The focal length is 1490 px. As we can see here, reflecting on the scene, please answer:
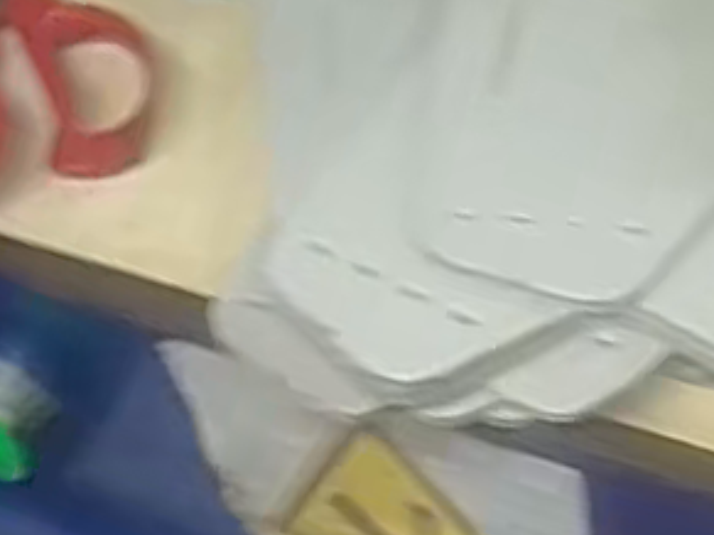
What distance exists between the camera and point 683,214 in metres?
0.38

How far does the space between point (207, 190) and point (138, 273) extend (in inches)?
1.27

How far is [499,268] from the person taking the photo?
377 mm

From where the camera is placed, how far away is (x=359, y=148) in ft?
1.38

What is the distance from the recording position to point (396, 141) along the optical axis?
0.41 m

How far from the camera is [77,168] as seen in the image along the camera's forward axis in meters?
0.47

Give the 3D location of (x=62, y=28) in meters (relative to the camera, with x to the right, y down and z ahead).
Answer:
(-0.095, -0.078, 0.506)

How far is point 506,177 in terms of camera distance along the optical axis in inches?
15.65

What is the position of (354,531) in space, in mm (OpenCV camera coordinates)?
(0, 83, 476)

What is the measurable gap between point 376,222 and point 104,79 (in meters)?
0.14

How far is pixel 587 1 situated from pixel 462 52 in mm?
41

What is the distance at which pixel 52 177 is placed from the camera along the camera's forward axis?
1.557 feet

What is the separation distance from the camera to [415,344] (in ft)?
1.21

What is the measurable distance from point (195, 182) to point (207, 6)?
0.235 ft

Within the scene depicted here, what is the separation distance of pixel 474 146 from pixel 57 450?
0.28 m

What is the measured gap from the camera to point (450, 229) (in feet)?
1.27

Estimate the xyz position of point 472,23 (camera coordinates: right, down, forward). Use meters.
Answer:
(0.034, -0.072, 0.440)

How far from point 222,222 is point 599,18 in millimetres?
127
